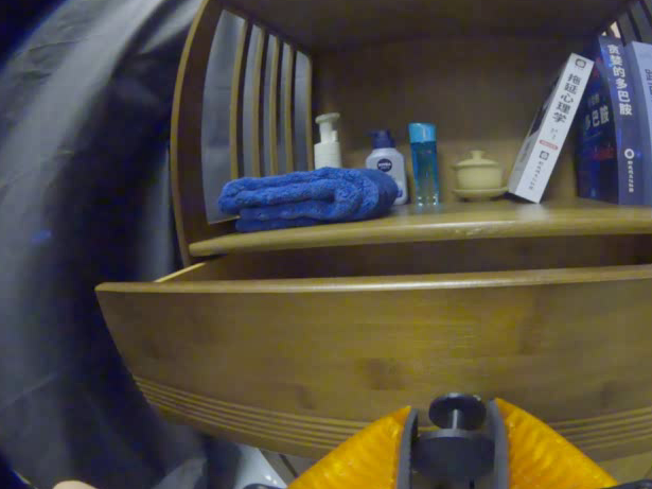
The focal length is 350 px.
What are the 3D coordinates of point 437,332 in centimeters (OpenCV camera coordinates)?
(4.6, 4.3, 13.7)

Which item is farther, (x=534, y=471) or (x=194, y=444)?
(x=194, y=444)

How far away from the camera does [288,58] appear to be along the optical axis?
1.756 feet

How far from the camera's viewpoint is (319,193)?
1.110ft

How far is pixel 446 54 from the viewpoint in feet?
1.73

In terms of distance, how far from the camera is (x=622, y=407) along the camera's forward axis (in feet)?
0.34

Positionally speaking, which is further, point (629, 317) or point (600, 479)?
point (629, 317)

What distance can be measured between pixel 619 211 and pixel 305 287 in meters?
0.30

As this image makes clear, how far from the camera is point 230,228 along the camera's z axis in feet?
1.34

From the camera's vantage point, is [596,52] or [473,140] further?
[473,140]

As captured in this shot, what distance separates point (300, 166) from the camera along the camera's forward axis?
1.971 feet

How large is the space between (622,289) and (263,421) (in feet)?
0.70

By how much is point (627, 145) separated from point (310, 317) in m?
0.40

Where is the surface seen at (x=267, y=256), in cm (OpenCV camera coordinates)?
(-6.6, 1.3, 38.5)

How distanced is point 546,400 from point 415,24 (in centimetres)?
64.3

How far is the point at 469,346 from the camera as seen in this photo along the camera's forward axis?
0.433 ft

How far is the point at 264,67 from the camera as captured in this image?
45.9 cm

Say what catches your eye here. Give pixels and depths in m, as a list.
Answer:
- countertop (510, 223): 0.224 m
- saucer (479, 195): 0.452 m
- drawer (469, 350): 0.132 m
